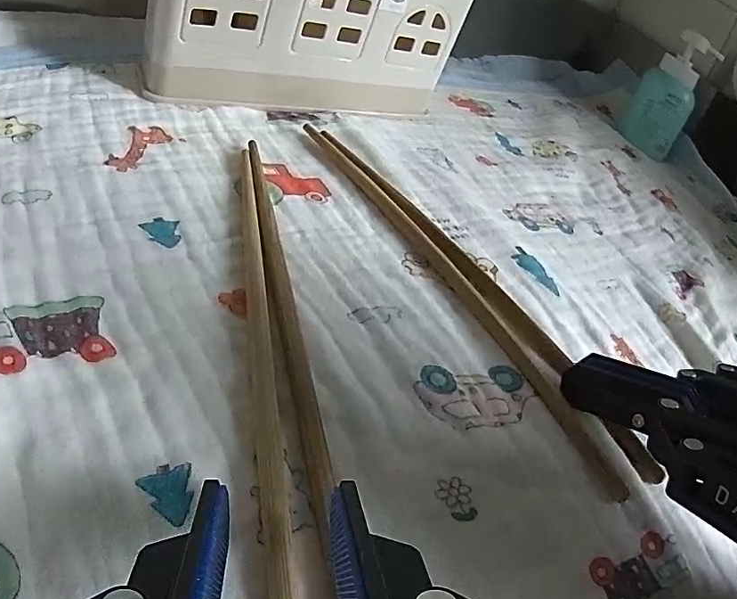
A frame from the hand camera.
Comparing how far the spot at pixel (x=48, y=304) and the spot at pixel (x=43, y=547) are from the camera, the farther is the spot at pixel (x=48, y=304).
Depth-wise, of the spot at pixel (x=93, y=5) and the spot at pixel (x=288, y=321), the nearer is the spot at pixel (x=288, y=321).
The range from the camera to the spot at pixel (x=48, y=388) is 14 centimeters.
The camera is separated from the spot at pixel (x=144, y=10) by 34 centimeters.
